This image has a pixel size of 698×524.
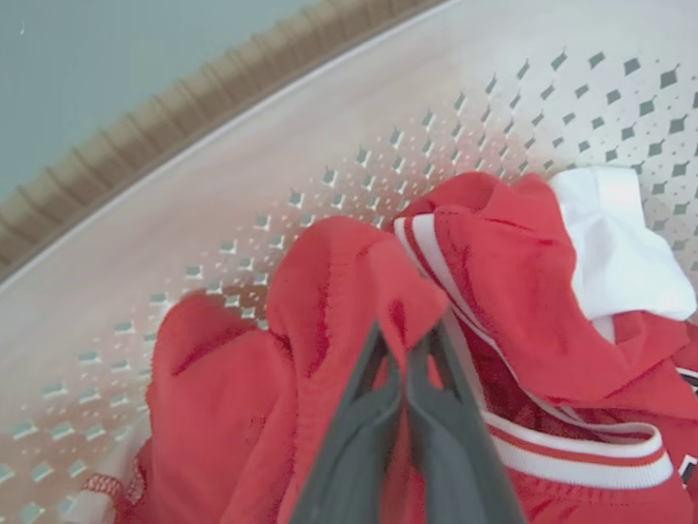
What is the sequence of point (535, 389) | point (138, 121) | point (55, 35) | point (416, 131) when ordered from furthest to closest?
1. point (55, 35)
2. point (416, 131)
3. point (535, 389)
4. point (138, 121)

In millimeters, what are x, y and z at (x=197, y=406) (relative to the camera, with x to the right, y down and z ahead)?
(-47, 45, 161)

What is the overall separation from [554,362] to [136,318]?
130 mm

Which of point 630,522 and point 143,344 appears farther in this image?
point 143,344

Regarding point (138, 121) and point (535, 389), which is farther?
point (535, 389)

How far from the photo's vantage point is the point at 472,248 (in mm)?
161

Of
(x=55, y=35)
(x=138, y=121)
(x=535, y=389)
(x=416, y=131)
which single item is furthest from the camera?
(x=55, y=35)

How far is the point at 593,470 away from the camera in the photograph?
0.14m

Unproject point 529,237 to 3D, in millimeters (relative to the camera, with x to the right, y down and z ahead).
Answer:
(61, -8, 166)

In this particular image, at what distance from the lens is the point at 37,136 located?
26.5cm

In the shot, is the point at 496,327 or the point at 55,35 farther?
the point at 55,35

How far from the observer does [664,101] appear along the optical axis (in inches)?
6.80

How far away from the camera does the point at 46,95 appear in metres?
0.27

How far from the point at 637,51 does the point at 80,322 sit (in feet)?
0.62

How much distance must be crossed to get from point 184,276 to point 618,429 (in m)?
0.15

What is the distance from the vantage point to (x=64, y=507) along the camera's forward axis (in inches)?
6.47

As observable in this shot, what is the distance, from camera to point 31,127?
0.873ft

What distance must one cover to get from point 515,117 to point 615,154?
49 millimetres

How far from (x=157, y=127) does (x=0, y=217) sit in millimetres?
37

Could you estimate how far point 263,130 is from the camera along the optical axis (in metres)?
0.14

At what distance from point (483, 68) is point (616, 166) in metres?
0.08

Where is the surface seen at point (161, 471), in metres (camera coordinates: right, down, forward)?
(-0.062, 0.070, 0.169)

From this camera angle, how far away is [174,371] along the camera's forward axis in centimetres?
16.9
